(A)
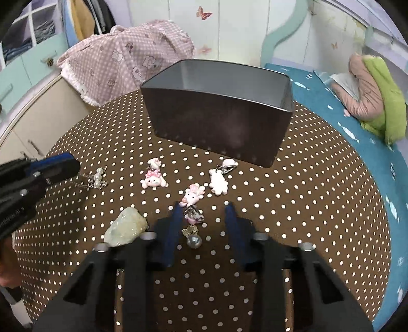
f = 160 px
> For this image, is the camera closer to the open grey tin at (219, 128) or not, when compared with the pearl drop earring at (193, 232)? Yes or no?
No
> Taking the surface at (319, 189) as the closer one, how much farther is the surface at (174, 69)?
Close to 0.041 m.
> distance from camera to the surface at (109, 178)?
It's 0.154 m away.
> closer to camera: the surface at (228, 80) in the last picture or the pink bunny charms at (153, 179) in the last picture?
That's the pink bunny charms at (153, 179) in the last picture.
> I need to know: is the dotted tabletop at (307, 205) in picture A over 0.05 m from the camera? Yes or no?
Yes
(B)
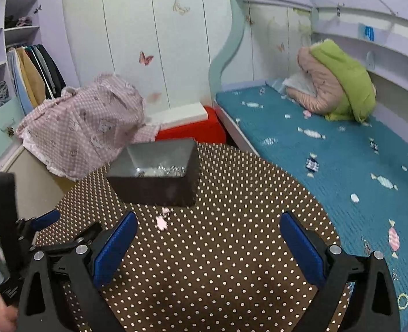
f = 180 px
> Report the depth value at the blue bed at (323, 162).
I'd say 0.680 m.
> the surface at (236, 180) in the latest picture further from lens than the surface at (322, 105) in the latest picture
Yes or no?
No
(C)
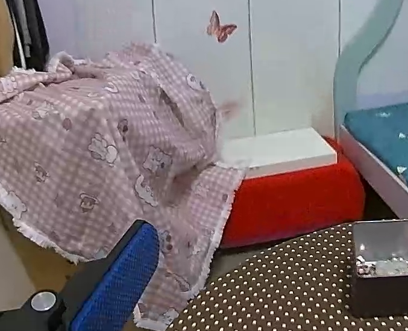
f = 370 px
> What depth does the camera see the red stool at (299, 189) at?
The camera is 1.380 m from the red stool at (299, 189).
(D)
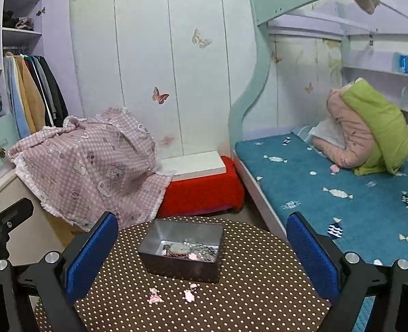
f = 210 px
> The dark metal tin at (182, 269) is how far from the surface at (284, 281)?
It's about 0.183 m.
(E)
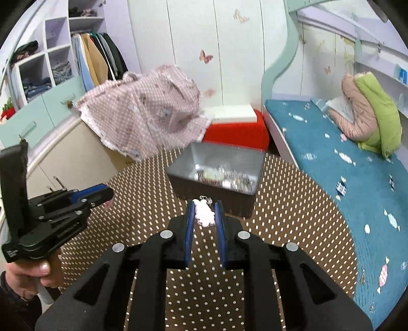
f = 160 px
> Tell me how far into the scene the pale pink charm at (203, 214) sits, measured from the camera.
Close to 0.119 m.
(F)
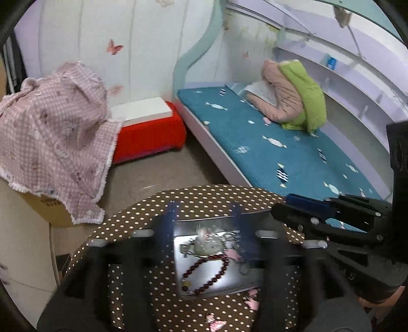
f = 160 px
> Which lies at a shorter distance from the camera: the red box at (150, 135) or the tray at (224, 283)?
That would be the tray.
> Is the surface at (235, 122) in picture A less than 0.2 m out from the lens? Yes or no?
Yes
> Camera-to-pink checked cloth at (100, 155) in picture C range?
About 0.838 m from the camera.
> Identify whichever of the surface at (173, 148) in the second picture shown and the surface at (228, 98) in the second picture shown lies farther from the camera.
The farther one is the surface at (228, 98) in the second picture shown.
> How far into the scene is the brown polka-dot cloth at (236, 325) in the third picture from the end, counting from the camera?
I'd estimate 0.257 m.
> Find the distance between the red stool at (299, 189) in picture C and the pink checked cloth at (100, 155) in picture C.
It's about 0.818 m.
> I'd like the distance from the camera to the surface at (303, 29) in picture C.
The surface at (303, 29) in picture C sits about 1.460 m away.
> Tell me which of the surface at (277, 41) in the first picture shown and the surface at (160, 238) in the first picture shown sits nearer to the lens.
The surface at (160, 238) in the first picture shown is closer.
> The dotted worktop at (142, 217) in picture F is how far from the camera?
The depth is 0.230 m.
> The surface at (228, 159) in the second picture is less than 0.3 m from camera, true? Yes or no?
No
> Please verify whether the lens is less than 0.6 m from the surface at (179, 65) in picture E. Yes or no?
No
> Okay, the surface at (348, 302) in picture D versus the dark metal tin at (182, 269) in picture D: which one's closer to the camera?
The surface at (348, 302) in picture D sits closer.
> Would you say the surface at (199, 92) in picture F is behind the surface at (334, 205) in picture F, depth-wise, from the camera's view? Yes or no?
Yes
